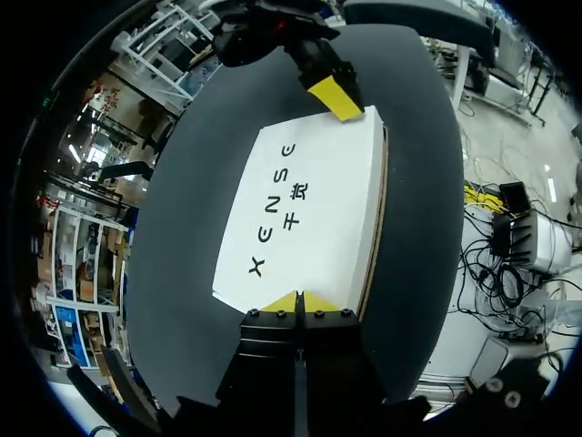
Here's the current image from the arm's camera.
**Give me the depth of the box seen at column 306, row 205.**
approximately 0.142 m

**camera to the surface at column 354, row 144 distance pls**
approximately 0.141 m

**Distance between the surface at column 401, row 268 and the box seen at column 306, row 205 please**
approximately 0.107 m

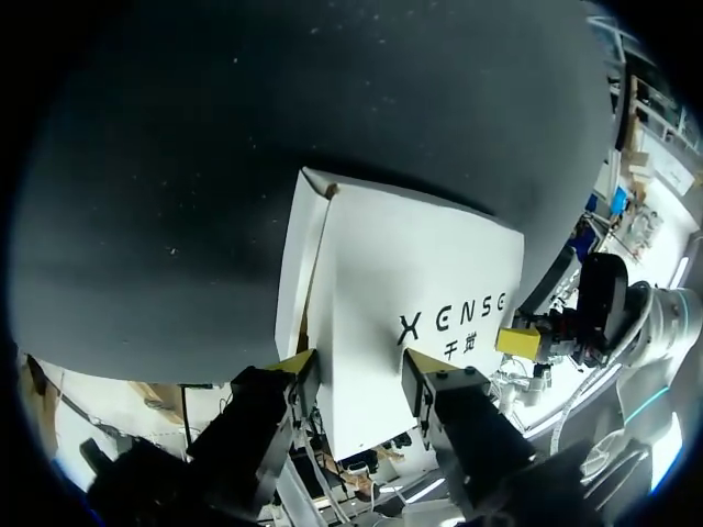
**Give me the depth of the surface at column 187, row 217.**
approximately 0.093 m

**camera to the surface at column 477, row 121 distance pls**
approximately 0.125 m

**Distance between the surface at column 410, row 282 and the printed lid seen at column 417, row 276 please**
approximately 0.006 m

